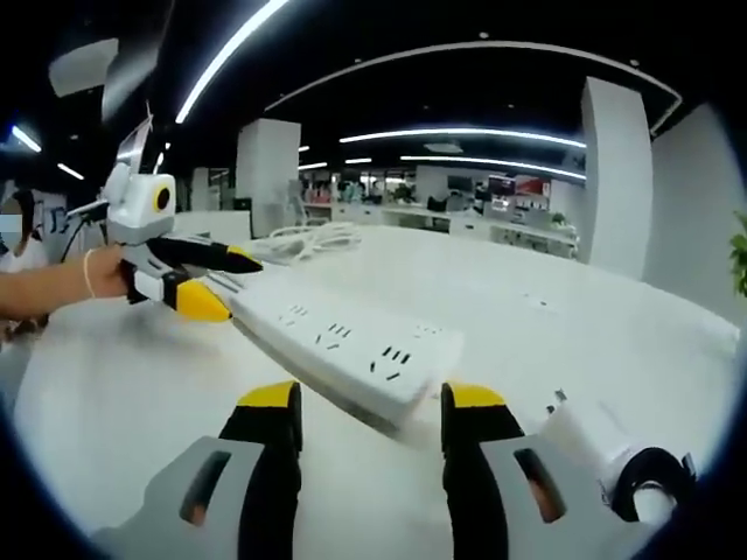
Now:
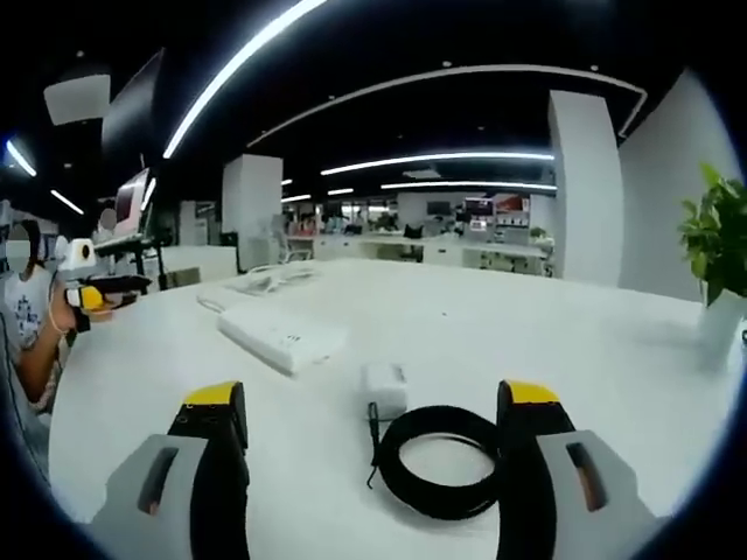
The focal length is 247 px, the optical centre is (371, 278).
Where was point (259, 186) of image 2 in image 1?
[276, 151]
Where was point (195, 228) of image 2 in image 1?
[207, 194]
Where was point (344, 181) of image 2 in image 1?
[363, 150]
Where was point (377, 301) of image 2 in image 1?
[453, 280]
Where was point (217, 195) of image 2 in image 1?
[231, 161]
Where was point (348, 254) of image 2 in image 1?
[368, 224]
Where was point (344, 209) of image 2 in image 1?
[361, 178]
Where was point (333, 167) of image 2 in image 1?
[352, 135]
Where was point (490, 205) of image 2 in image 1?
[513, 186]
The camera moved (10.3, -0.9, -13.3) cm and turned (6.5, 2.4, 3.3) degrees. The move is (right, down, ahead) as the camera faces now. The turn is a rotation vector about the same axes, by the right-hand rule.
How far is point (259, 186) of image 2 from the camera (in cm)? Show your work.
Same point in image 1: (276, 151)
Lens distortion: too large to triangulate
Depth by eye ≈ 424.1 cm
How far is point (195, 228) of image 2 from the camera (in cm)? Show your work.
Same point in image 1: (207, 194)
Lens distortion: too large to triangulate
Depth by eye ≈ 433.2 cm
